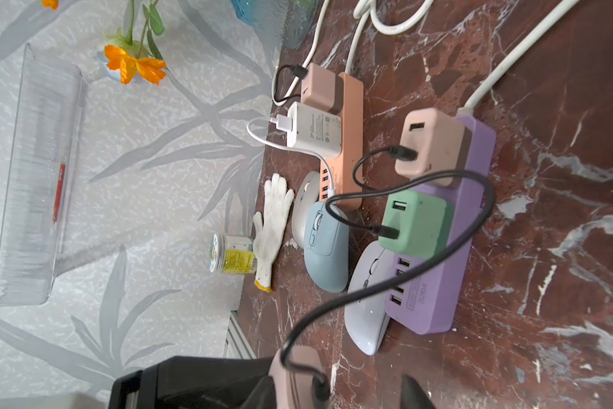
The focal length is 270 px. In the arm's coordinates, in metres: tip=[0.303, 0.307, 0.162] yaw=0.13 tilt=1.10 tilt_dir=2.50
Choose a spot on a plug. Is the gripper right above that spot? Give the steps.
Plug: at (322, 394)
Spot straight below the gripper: (524, 345)
Offset right in the image ≈ -0.021 m
Offset up in the image ≈ -0.008 m
Image right, in the arm's axes = (cos(yaw), sin(yaw)) = (cos(0.13), sin(0.13)) = (0.992, 0.130)
Image up, in the arm's axes = (-sin(yaw), cos(yaw)) = (-0.130, 0.992)
Move = offset right * image right + offset up * image up = -0.021 * (0.992, 0.130) + (-0.008) * (-0.130, 0.992) = (-0.020, -0.011) m
Target = tip + move = (0.303, 0.307) + (-0.020, -0.011) = (0.283, 0.296) m
Length of the move = sqrt((-0.020)^2 + (-0.011)^2) = 0.023 m
Lined up (within 0.02 m)? 0.023 >= 0.02, so no
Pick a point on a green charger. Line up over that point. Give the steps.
Green charger: at (413, 228)
Spot straight below the gripper: (524, 345)
Offset right in the image ≈ -0.027 m
Offset up in the image ≈ 0.069 m
Image right, in the arm's axes = (cos(yaw), sin(yaw)) = (cos(0.13), sin(0.13)) = (0.992, 0.130)
Image up, in the arm's axes = (-sin(yaw), cos(yaw)) = (-0.130, 0.992)
Move = offset right * image right + offset up * image up = -0.027 * (0.992, 0.130) + 0.069 * (-0.130, 0.992) = (-0.036, 0.065) m
Target = tip + move = (0.303, 0.307) + (-0.036, 0.065) = (0.267, 0.372) m
Length of the move = sqrt((-0.036)^2 + 0.065^2) = 0.074 m
Lined up to begin with (within 0.02 m)? 0.074 >= 0.02, so no
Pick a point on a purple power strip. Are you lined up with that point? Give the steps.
Purple power strip: at (438, 289)
Spot straight below the gripper: (524, 345)
Offset right in the image ≈ -0.042 m
Offset up in the image ≈ 0.034 m
Image right, in the arm's axes = (cos(yaw), sin(yaw)) = (cos(0.13), sin(0.13)) = (0.992, 0.130)
Image up, in the arm's axes = (-sin(yaw), cos(yaw)) = (-0.130, 0.992)
Move = offset right * image right + offset up * image up = -0.042 * (0.992, 0.130) + 0.034 * (-0.130, 0.992) = (-0.046, 0.028) m
Target = tip + move = (0.303, 0.307) + (-0.046, 0.028) = (0.257, 0.335) m
Length of the move = sqrt((-0.046)^2 + 0.028^2) = 0.054 m
Lined up (within 0.02 m)? 0.054 >= 0.02, so no
